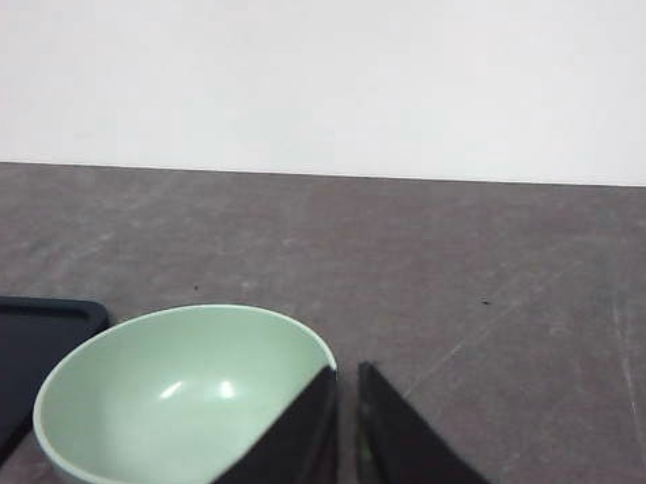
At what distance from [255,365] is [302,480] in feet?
0.939

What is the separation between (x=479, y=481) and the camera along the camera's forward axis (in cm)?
8.1

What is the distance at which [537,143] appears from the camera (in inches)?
27.42

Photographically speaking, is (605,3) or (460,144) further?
(460,144)

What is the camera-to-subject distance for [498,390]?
372 mm

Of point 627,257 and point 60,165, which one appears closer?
point 627,257

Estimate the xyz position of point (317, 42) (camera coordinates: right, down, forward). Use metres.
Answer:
(-0.006, -0.220, 0.678)

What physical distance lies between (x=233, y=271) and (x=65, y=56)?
1.254ft

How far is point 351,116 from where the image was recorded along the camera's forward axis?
2.327 feet

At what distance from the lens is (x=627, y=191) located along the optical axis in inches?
27.62

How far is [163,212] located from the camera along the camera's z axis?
2.086ft

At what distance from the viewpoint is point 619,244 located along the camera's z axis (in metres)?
0.569

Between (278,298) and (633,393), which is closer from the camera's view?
(633,393)

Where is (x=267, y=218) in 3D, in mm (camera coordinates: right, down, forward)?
(-56, -24, 624)

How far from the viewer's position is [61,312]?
0.449 metres

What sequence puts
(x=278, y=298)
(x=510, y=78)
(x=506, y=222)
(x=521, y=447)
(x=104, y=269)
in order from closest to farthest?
1. (x=521, y=447)
2. (x=278, y=298)
3. (x=104, y=269)
4. (x=506, y=222)
5. (x=510, y=78)

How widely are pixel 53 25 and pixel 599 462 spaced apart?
0.692 metres

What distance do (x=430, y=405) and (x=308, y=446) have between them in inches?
11.31

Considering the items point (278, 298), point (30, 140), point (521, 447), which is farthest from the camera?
point (30, 140)

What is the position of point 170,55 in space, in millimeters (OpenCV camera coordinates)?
(-172, -212, 705)

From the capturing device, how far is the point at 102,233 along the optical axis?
1.929 ft

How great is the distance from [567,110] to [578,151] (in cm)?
5.0

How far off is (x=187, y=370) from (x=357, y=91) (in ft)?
1.413
